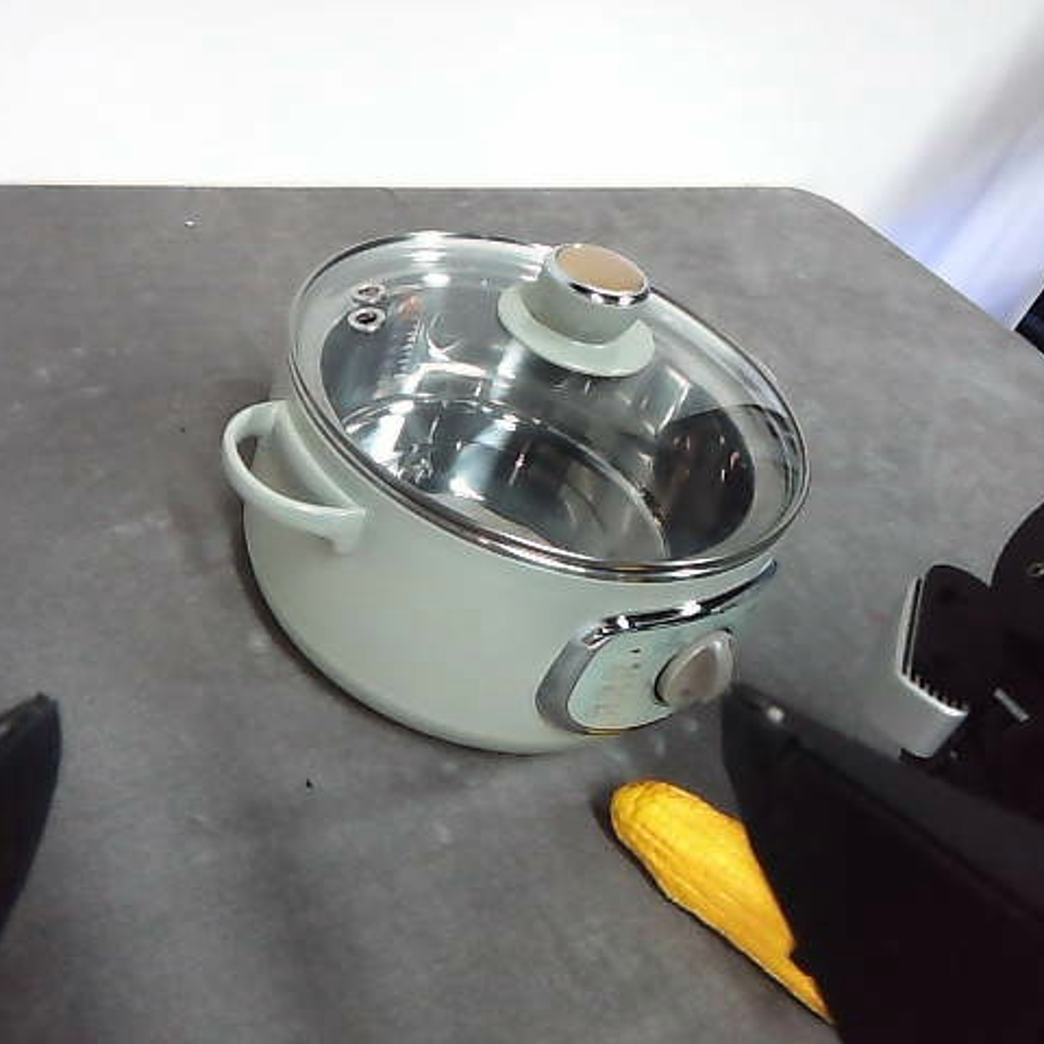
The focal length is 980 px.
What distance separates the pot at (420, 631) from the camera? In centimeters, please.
39.3cm
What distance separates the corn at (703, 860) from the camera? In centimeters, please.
39.9cm
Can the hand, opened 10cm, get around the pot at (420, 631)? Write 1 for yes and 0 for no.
0
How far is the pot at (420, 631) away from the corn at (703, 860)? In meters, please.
0.147m
